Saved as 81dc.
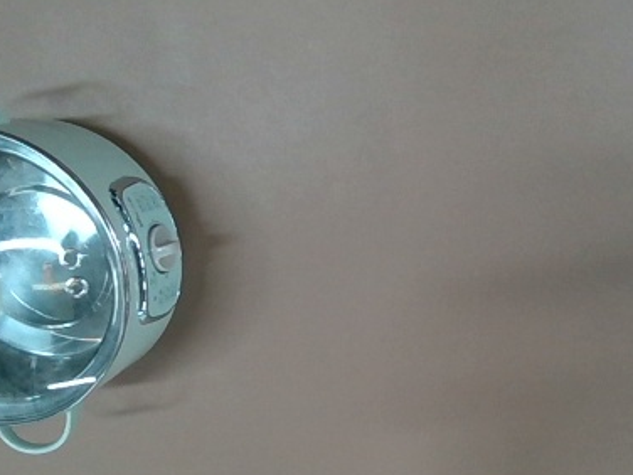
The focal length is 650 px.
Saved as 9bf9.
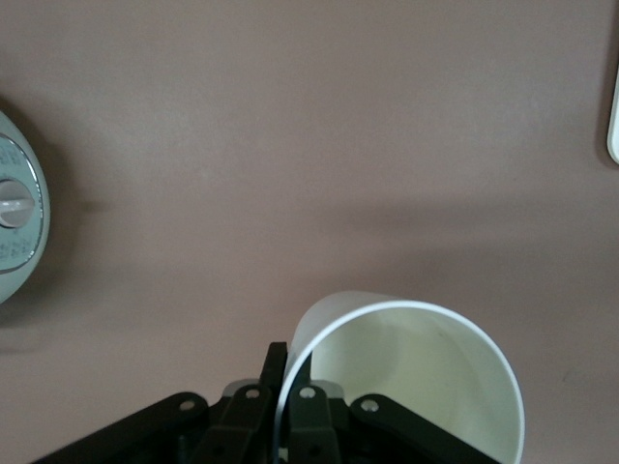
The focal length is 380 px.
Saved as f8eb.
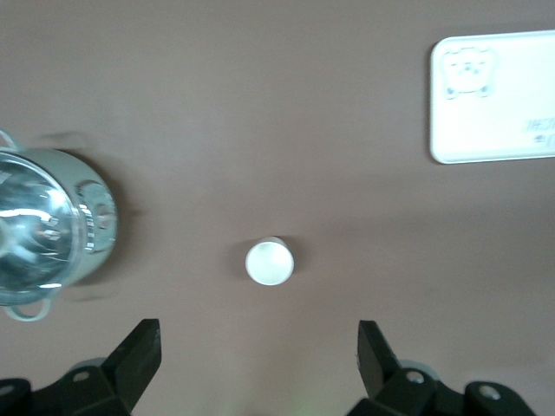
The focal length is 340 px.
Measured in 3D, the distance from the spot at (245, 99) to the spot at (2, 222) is four hundred twenty-three millimetres.
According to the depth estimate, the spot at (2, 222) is four hundred eighty-one millimetres from the camera.
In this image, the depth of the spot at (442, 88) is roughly six hundred eight millimetres.
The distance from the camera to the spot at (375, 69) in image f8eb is six hundred four millimetres.
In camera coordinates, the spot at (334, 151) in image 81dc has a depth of six hundred thirteen millimetres.
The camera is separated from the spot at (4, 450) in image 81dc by seven hundred fourteen millimetres.
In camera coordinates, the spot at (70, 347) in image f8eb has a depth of six hundred eighty millimetres.
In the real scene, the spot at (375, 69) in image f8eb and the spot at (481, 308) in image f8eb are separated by five hundred eighteen millimetres, point to point.
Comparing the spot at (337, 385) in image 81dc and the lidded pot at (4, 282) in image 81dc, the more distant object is the spot at (337, 385) in image 81dc.
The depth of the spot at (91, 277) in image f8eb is six hundred fifty-seven millimetres.
